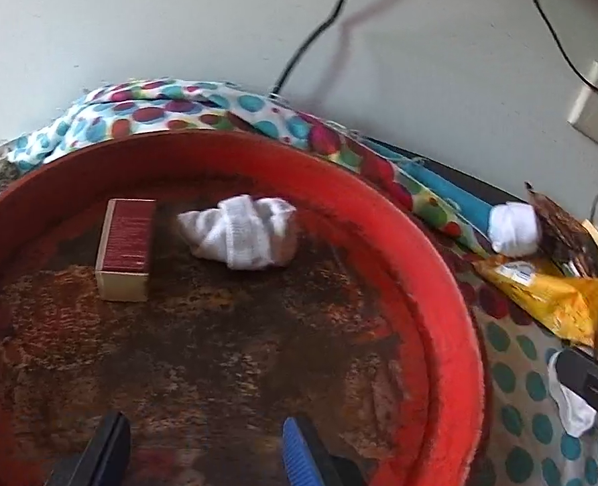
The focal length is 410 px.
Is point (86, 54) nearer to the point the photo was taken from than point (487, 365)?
No.
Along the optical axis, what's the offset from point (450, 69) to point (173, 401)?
About -18.7 centimetres.
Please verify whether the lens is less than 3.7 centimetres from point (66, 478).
No.
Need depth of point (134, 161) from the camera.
About 29.3 centimetres.
